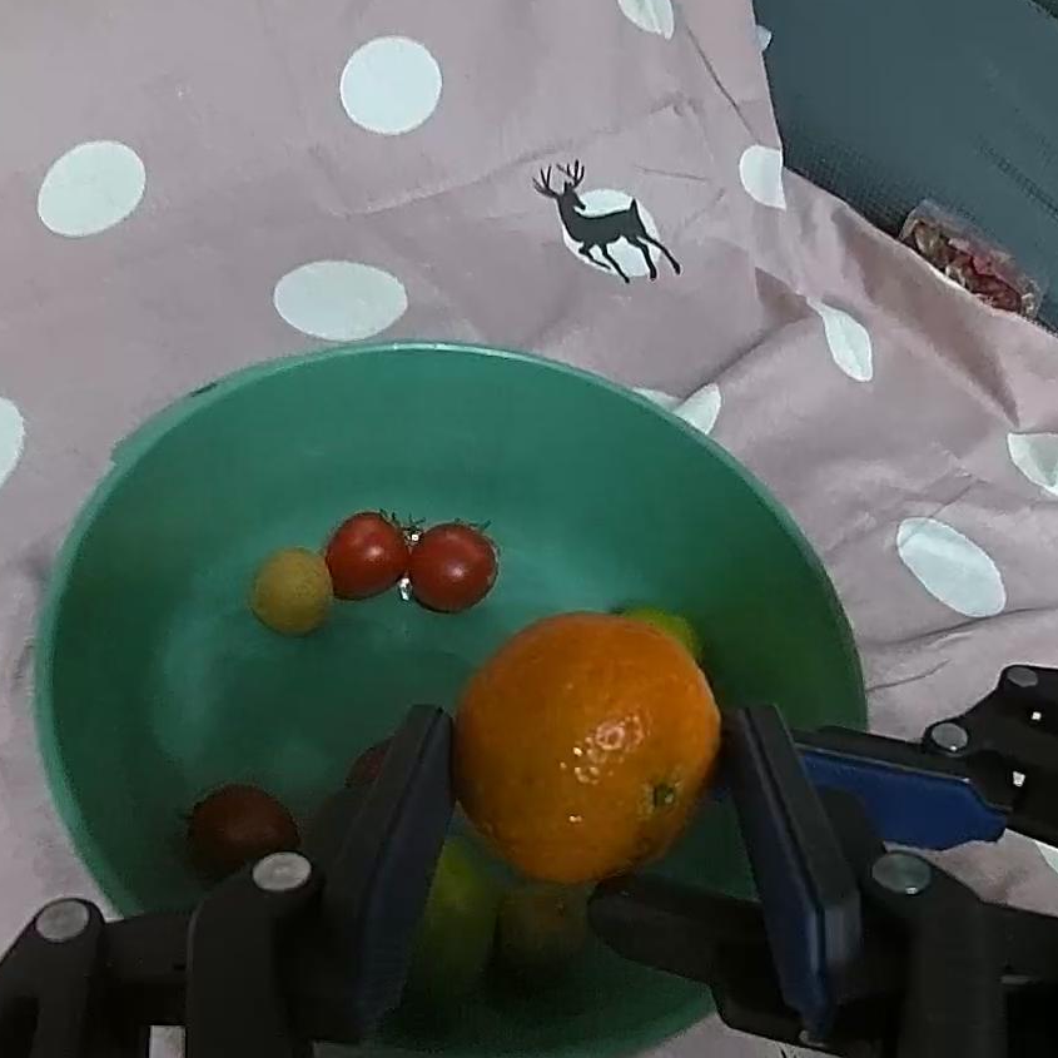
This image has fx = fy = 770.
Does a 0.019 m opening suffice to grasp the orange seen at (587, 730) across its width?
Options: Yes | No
No
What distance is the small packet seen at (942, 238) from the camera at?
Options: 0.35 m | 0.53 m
0.53 m
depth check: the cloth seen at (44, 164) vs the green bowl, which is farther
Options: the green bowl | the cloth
the cloth
